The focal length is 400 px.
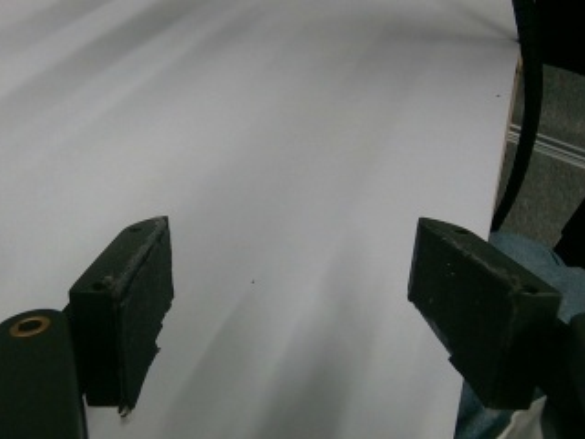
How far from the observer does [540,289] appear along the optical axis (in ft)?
0.220

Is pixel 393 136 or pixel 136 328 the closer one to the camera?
pixel 136 328

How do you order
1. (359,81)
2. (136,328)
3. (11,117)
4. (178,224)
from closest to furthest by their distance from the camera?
1. (136,328)
2. (178,224)
3. (11,117)
4. (359,81)

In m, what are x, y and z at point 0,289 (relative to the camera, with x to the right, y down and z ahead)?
(-0.102, 0.025, 0.130)

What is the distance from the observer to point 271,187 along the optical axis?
0.173m

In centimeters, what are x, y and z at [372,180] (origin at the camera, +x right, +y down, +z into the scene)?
(3.6, -1.8, 18.4)

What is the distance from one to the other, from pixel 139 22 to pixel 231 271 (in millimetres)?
180

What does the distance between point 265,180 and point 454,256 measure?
0.352 ft

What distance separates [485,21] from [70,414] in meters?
0.328

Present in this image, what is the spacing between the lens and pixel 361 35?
0.837 feet

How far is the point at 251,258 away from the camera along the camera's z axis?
0.152 meters

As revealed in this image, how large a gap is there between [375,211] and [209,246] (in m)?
0.072

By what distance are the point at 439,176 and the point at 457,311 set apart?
0.122 m

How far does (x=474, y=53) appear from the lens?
0.257m

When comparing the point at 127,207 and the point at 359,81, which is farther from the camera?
the point at 359,81

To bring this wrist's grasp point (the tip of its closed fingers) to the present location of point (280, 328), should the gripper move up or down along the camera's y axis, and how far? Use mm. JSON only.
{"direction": "down", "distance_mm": 30}

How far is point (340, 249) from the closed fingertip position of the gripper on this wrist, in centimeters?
5.0

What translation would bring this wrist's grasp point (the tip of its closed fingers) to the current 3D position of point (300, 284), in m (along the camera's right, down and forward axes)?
(0.003, 0.017, 0.034)

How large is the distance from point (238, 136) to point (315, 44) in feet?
0.309

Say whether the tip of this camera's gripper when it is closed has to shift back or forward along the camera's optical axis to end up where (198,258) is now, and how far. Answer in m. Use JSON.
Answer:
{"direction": "forward", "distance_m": 0.035}

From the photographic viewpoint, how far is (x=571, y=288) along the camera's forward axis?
0.925 ft

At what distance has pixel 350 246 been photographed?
162 mm

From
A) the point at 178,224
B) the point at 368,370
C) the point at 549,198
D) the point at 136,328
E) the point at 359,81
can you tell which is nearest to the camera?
the point at 136,328

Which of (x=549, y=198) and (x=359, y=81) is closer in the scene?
(x=359, y=81)

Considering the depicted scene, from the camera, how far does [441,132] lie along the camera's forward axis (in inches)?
8.22

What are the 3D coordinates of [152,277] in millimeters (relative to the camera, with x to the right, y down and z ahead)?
(-30, 12, 84)

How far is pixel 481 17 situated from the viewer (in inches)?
11.28
